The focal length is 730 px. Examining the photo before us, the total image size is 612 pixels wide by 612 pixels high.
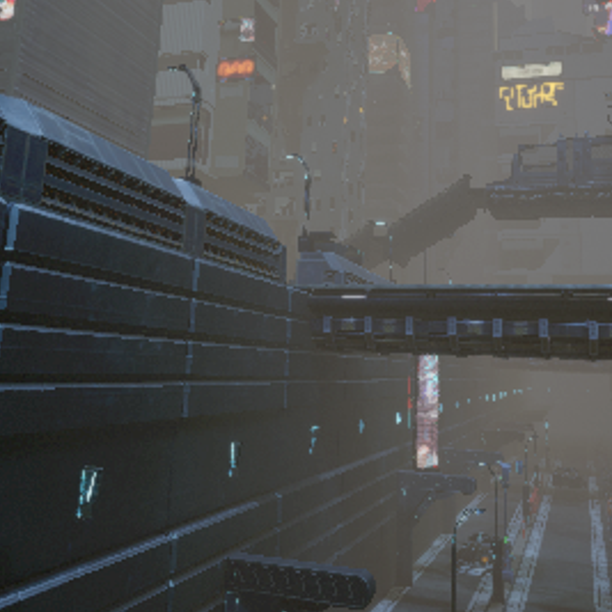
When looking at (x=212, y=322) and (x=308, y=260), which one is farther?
(x=308, y=260)

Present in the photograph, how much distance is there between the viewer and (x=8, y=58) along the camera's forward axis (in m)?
26.5

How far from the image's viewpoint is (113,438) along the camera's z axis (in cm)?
1483

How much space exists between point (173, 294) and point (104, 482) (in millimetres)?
4083

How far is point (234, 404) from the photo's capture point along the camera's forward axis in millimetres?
19351

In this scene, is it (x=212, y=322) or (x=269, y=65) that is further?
(x=269, y=65)

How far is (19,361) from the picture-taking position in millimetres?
11964

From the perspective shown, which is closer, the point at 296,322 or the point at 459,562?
the point at 296,322

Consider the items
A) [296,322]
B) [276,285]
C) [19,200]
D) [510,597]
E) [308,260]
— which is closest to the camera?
[19,200]

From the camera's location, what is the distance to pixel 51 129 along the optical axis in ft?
43.8

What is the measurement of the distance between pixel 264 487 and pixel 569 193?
3182 cm

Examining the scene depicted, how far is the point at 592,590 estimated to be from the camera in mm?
36161

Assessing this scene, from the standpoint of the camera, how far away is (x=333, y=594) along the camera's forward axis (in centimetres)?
1813

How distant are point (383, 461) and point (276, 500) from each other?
1242cm

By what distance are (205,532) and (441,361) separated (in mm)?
31145

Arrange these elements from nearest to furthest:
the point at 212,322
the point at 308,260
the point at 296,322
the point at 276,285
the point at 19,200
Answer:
the point at 19,200, the point at 212,322, the point at 276,285, the point at 296,322, the point at 308,260

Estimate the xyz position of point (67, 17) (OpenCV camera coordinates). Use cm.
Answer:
(-986, -1202, 2897)

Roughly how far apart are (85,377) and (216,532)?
263 inches

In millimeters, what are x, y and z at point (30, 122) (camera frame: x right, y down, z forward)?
(-4935, -3353, 12892)

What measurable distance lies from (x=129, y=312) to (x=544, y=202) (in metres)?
37.0

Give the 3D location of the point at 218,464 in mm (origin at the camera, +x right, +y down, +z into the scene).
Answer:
(-2153, 3742, 19091)

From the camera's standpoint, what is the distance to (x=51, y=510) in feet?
43.5

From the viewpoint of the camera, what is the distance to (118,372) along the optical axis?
14491 mm
